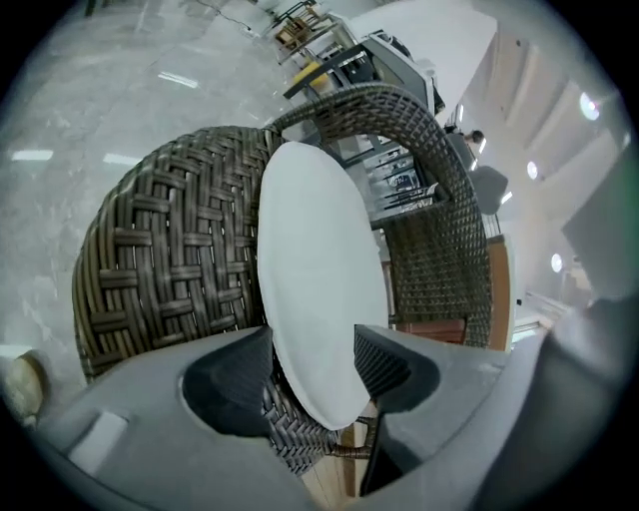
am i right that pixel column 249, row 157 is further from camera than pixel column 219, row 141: yes
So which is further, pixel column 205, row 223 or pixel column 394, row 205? Of pixel column 205, row 223 and pixel column 394, row 205, the more distant from the viewpoint is pixel column 394, row 205.
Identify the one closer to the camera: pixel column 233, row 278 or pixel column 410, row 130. For pixel column 233, row 278 versus pixel column 410, row 130, closer to the camera is pixel column 233, row 278.
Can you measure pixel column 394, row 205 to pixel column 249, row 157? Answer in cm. The actual distance between pixel column 394, row 205 and pixel column 249, row 157 is close to 125.9 centimeters.
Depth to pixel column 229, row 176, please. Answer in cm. The depth at pixel column 229, row 176 is 8.7 centimeters.
